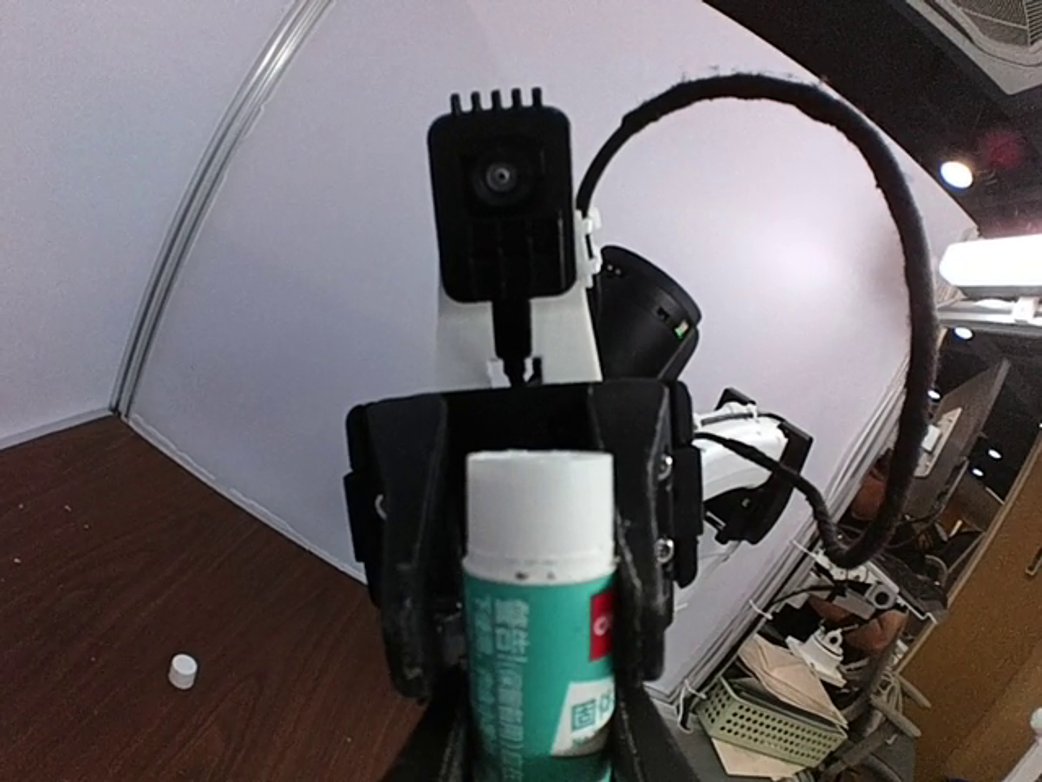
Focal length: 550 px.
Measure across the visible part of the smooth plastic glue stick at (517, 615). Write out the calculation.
True size: about 2.0 cm
Opposite edges: (464, 615), (612, 615)
Size in pixels = 612 - 464 = 148 px
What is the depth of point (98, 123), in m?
0.42
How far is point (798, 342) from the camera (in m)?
0.69
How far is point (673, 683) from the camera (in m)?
0.77
